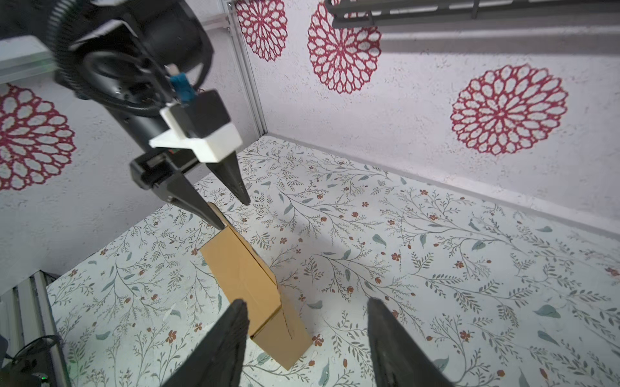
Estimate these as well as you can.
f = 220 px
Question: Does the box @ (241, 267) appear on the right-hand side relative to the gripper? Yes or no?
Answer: No

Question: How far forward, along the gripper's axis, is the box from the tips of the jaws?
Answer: That'd be 14.2cm.

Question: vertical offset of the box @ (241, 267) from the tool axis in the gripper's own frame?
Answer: Move 11.8cm down.

